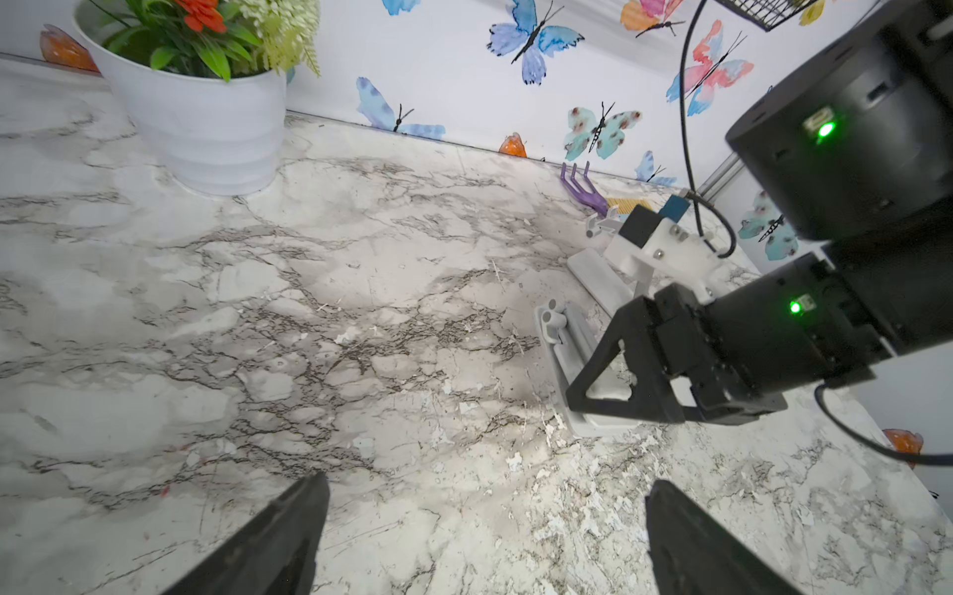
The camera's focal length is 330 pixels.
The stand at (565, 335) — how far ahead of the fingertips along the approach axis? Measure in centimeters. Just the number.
15.1
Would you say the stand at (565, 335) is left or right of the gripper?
right
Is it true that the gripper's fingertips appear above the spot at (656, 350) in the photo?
no
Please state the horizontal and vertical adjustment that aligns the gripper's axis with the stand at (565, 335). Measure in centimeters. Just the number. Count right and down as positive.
(6.3, 4.5)
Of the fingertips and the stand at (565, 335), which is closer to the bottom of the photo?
the fingertips
